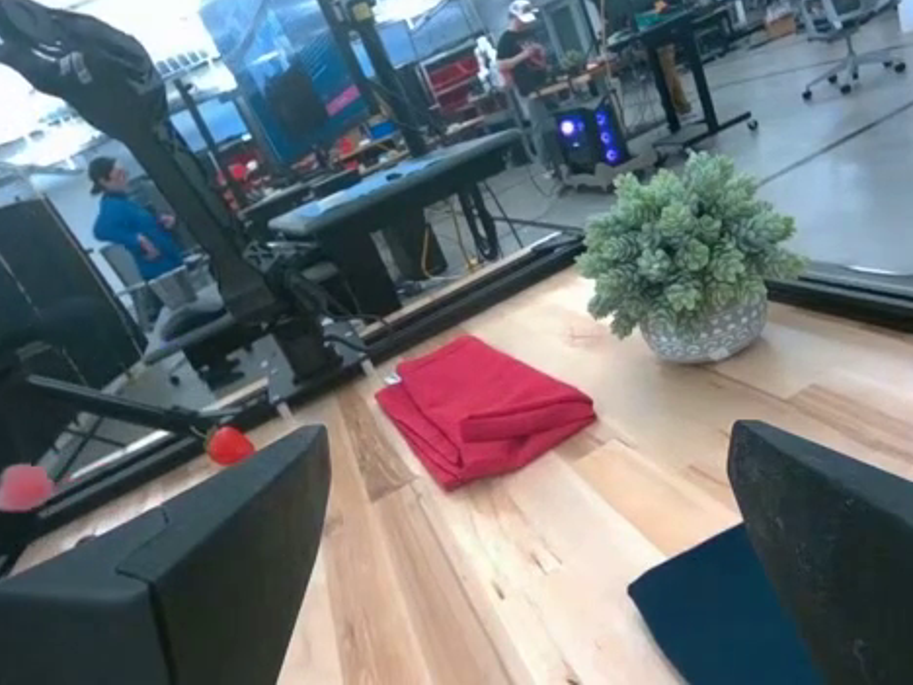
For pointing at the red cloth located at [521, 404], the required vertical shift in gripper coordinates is down.
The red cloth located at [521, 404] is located 36.3 cm from the end effector's fingertips.
